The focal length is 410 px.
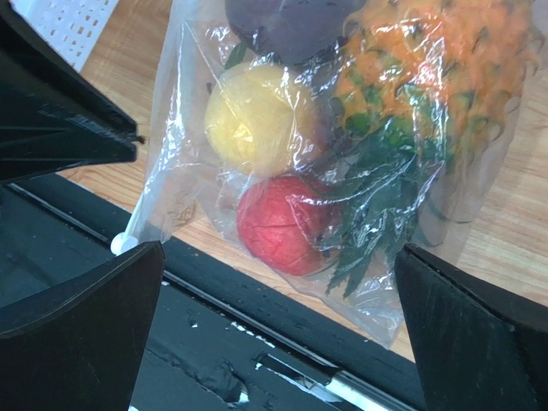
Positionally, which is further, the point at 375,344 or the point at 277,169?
the point at 375,344

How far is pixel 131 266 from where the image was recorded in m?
0.121

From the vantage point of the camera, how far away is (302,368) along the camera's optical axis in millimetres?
311

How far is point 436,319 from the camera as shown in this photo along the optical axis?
0.360 feet

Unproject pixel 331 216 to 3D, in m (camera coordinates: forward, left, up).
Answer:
(0.237, -0.033, -0.007)

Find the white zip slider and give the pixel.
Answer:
(122, 244)

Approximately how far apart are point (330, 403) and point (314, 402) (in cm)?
1.3

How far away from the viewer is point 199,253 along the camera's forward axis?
0.341 meters

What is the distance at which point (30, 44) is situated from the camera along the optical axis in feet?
0.601

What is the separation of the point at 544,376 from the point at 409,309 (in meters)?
0.068

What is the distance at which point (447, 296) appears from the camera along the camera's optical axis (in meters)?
0.102

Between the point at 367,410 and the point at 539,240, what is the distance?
169 millimetres

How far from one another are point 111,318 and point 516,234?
0.841 feet

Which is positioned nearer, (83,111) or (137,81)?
(83,111)

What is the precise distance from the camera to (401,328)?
0.287m

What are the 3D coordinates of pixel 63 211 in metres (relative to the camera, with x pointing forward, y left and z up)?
(0.388, 0.202, -0.006)

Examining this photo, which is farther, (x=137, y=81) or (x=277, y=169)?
(x=137, y=81)

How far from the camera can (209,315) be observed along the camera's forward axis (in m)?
0.336
